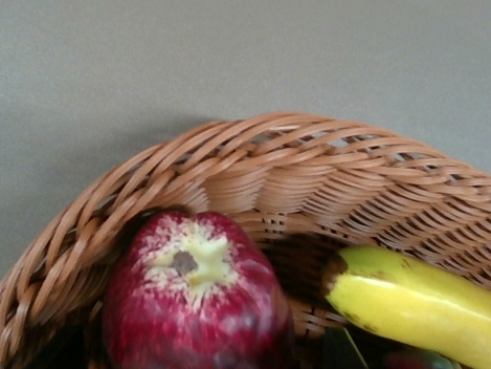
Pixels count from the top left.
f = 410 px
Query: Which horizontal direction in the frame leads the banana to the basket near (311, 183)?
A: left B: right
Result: A
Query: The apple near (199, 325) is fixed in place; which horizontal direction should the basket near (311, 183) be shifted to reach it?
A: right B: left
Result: B
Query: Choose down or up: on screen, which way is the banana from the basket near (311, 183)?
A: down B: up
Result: A
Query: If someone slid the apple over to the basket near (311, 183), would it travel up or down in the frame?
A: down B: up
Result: B
